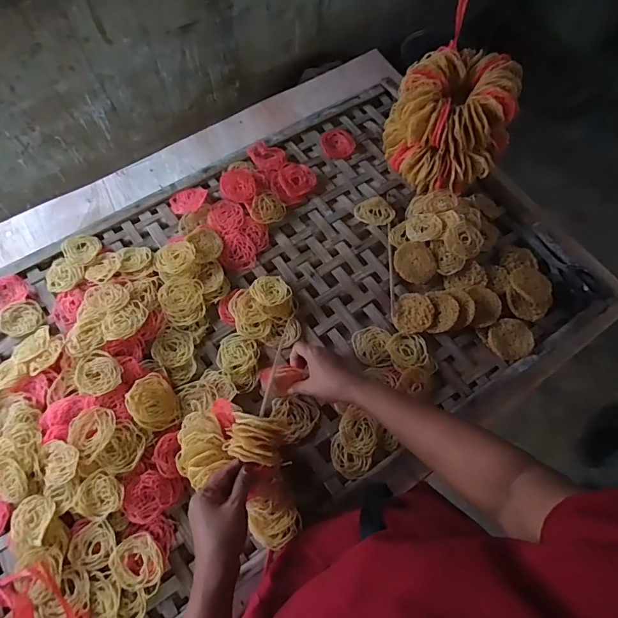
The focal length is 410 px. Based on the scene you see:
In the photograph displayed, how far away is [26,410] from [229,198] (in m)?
0.464

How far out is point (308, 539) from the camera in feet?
1.496

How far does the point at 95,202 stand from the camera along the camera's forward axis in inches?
30.05

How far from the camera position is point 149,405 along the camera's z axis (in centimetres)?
59.5

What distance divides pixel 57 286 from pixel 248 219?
1.107 ft

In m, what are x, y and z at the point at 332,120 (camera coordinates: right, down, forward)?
(0.048, -0.381, 0.833)

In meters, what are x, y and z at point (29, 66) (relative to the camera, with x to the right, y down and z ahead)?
(-0.666, -0.578, 0.981)

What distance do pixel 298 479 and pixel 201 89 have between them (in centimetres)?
122.6

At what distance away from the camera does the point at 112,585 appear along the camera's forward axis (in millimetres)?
543

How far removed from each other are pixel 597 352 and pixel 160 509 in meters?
1.351

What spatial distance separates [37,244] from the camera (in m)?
0.732

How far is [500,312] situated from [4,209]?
1.364 metres

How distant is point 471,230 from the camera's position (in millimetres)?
699

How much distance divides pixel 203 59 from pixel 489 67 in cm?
93.7

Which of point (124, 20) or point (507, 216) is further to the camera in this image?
point (124, 20)

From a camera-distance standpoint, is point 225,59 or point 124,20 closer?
point 124,20

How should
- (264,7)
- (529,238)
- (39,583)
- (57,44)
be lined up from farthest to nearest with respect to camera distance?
(264,7) > (57,44) > (529,238) > (39,583)

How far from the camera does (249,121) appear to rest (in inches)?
33.14

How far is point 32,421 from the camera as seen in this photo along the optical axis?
0.596m

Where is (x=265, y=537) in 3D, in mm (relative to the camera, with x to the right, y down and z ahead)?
(-58, 307, 553)

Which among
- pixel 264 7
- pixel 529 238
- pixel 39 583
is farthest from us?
pixel 264 7

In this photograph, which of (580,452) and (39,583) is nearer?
(39,583)

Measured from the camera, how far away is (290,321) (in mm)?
680
